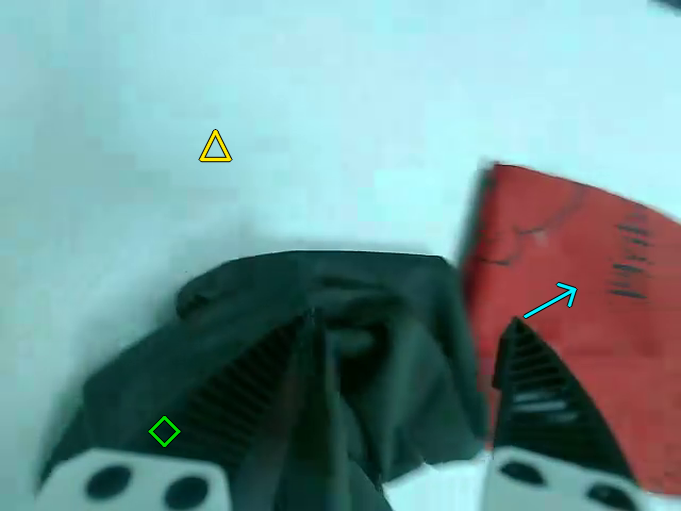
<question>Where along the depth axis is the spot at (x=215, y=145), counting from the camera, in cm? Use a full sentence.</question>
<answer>The distance between the camera and the spot at (x=215, y=145) comes out to 25.0 cm.</answer>
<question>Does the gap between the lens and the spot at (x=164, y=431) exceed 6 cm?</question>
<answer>yes</answer>
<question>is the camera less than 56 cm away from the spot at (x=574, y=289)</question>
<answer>yes</answer>
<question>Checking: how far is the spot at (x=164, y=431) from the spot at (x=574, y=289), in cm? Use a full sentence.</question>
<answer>Measured in 3D, the distance from the spot at (x=164, y=431) to the spot at (x=574, y=289) is 21.9 cm.</answer>
